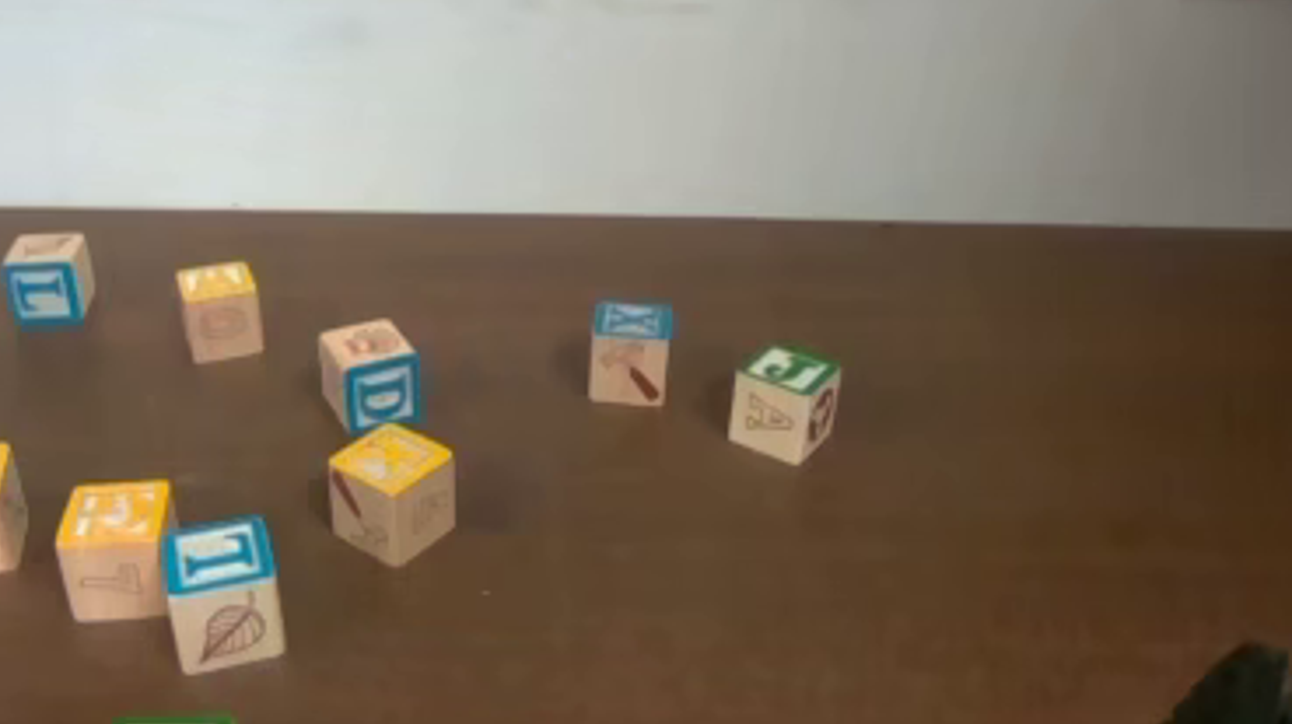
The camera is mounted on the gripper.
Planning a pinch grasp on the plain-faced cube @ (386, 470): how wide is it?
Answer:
1.6 inches.
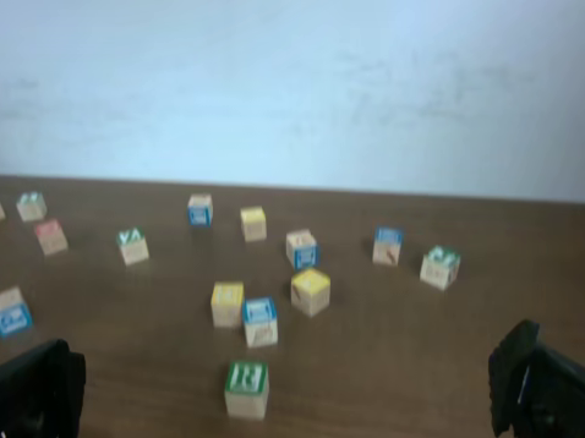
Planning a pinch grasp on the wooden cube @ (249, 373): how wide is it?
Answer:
1.3 inches.
